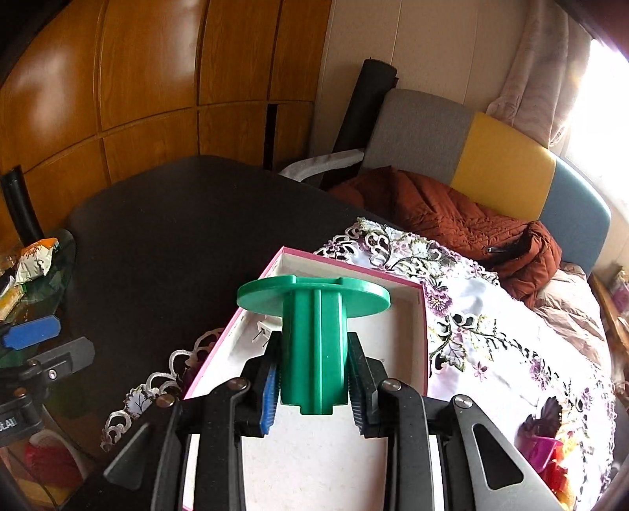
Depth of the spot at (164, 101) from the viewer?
55 cm.
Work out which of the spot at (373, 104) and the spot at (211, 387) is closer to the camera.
The spot at (211, 387).
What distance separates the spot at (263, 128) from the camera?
100 cm.
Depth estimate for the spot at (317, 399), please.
8 cm.
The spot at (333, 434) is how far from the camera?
17 cm.
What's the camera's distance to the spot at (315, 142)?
132 cm.
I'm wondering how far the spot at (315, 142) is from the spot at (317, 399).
151 cm.
